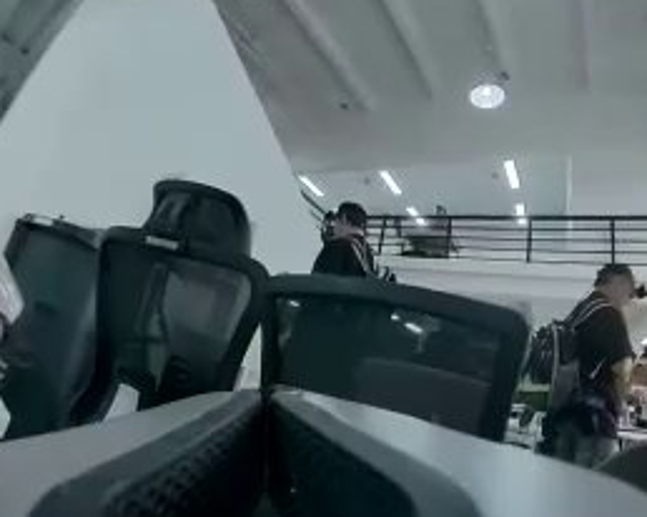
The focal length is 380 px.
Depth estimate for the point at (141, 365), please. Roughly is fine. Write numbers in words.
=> Eighty-seven centimetres
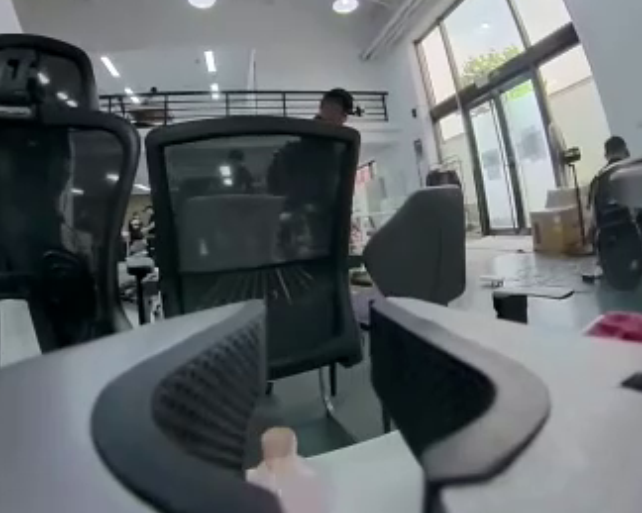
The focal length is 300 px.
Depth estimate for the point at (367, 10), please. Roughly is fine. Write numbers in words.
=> Five hundred twenty-four centimetres
